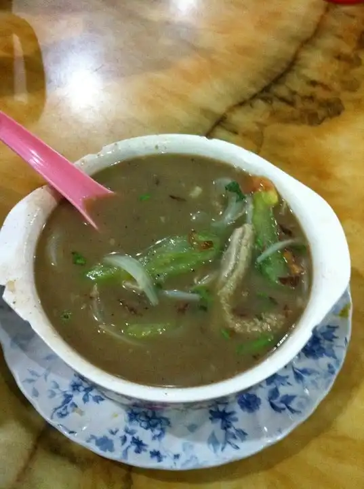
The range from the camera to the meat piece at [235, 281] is 433mm.
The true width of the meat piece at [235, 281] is 13mm.
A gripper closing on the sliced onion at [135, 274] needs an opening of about 8mm.
